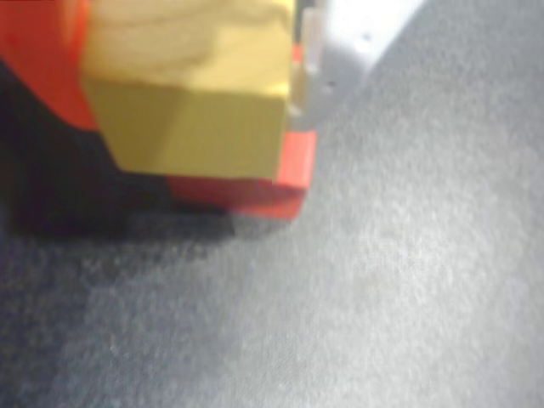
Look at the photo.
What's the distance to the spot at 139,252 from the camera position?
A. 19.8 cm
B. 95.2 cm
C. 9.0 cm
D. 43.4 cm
C.
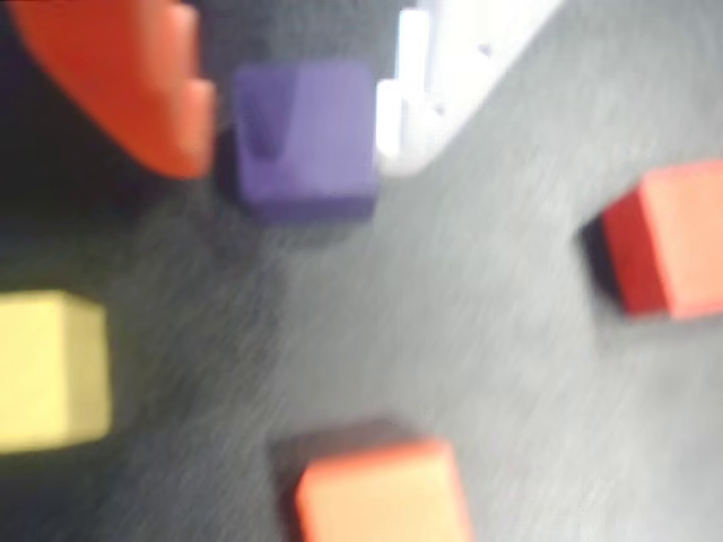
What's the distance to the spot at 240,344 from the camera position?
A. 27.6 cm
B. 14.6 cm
B.
